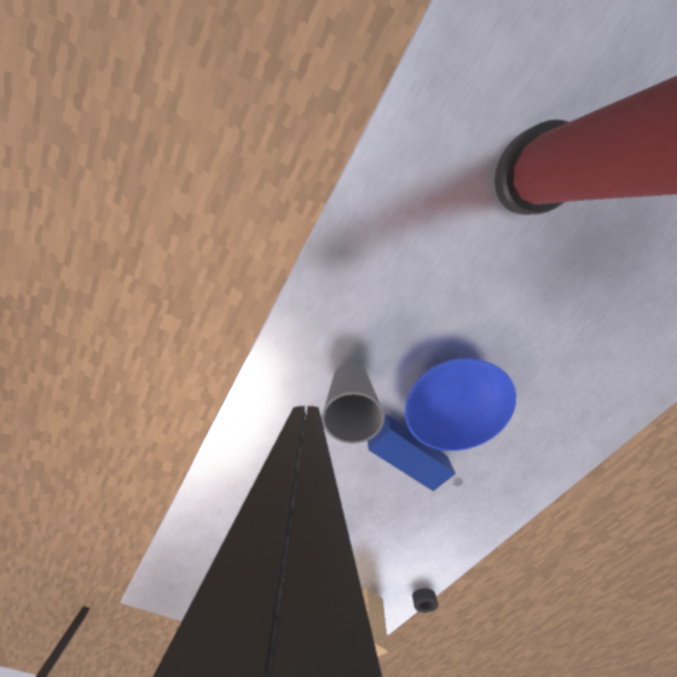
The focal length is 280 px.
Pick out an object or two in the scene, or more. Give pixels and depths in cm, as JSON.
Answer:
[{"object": "block", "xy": [411, 455], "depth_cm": 43.6}, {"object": "bowl", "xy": [459, 404], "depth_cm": 43.9}, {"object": "cup", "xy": [352, 410], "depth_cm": 40.1}]

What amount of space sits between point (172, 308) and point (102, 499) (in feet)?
4.89

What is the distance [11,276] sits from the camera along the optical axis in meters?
1.31

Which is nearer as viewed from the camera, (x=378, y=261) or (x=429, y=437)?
(x=378, y=261)

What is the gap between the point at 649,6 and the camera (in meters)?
0.27

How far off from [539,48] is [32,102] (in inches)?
65.67

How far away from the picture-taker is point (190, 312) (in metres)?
1.37

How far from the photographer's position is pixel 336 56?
1.01 m

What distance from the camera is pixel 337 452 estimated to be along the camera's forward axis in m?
0.48

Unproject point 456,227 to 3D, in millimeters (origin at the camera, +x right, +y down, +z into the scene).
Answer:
(144, -135, 348)

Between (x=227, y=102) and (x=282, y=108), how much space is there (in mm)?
203

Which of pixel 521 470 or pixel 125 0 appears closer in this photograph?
pixel 521 470

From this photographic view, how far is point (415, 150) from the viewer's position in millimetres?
318

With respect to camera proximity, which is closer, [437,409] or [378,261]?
[378,261]

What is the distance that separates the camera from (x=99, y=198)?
118.6 cm

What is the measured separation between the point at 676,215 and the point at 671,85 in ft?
0.90

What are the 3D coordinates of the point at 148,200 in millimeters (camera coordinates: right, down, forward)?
(-794, -577, 1186)

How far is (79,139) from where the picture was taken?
110.8 centimetres
